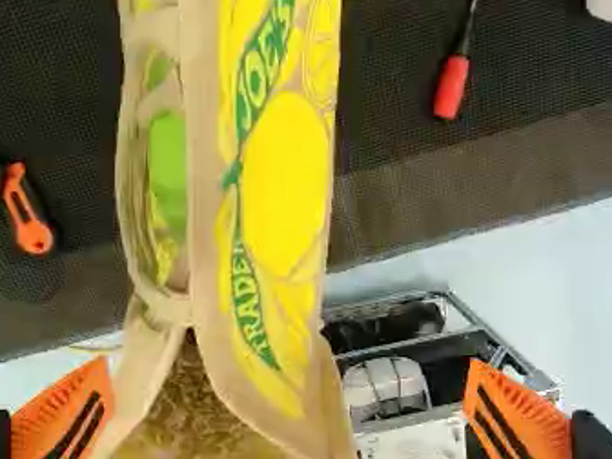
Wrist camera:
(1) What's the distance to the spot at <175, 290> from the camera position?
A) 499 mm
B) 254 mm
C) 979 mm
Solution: B)
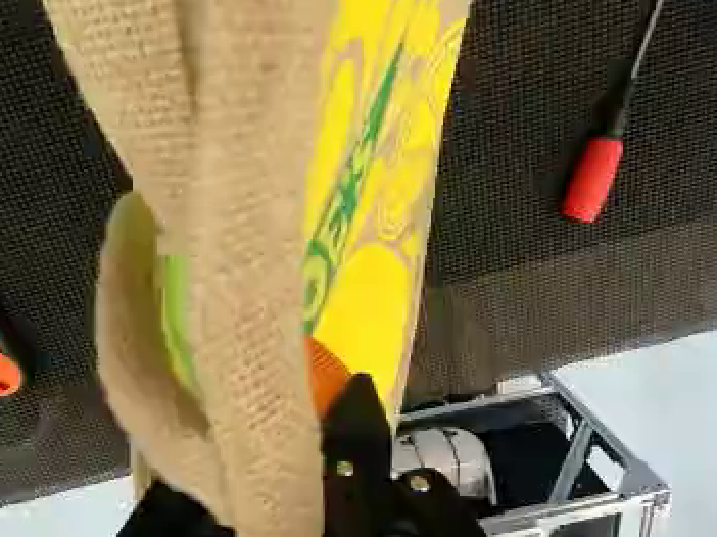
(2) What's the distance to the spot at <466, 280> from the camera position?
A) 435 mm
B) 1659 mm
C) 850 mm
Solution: A)
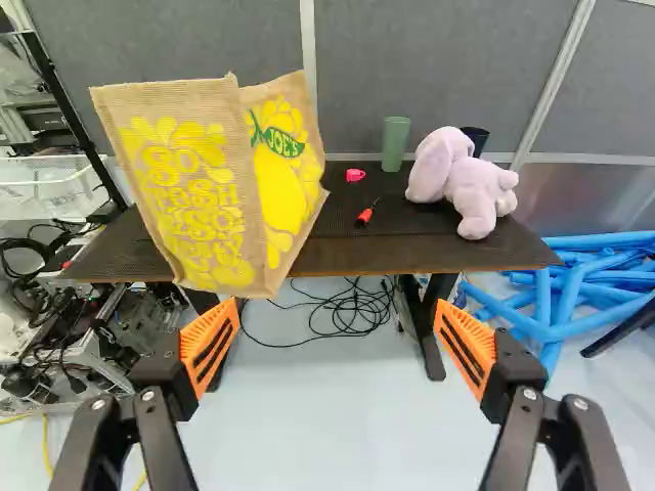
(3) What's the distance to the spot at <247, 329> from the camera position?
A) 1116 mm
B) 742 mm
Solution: A)
